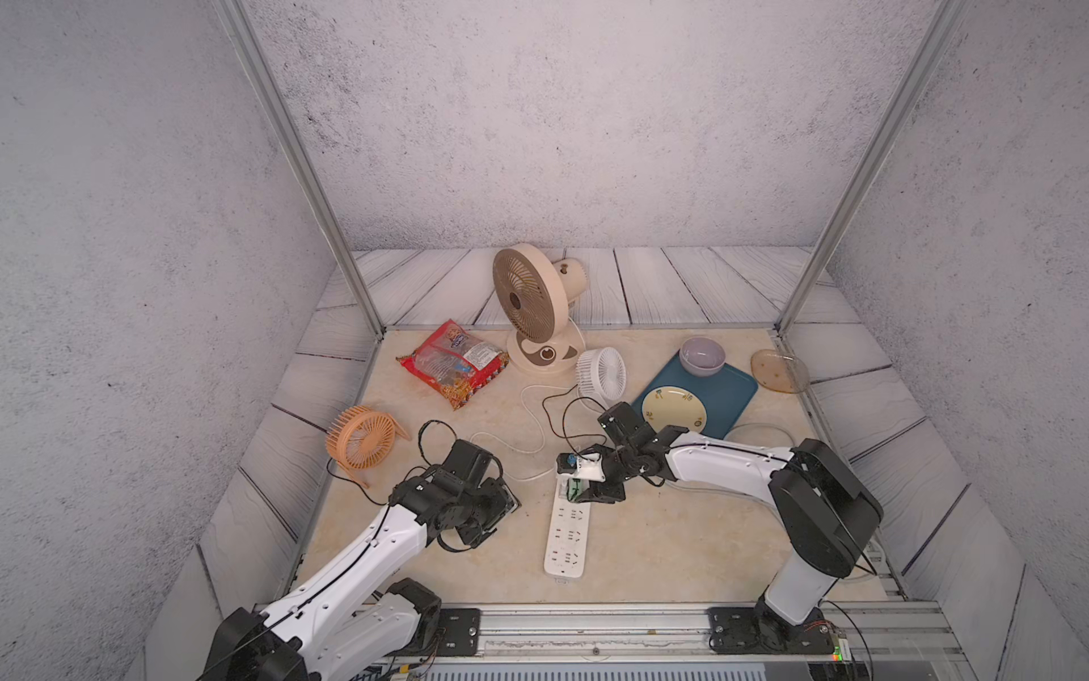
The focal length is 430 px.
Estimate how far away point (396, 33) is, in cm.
74.6
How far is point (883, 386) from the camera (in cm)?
90.1
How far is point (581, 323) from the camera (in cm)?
126.6
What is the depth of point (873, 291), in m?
0.927
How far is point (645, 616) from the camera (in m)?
0.773
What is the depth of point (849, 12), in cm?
72.8
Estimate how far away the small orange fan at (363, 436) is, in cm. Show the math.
Opposite edges: (339, 410), (387, 461)
Physical size ≈ 15.3 cm
Size in pixels = sqrt((387 - 339)^2 + (461 - 410)^2) = 70 px
Distance from the camera = focal length * physical size / size in pixels = 430 * 15.3 / 70 = 94.0 cm
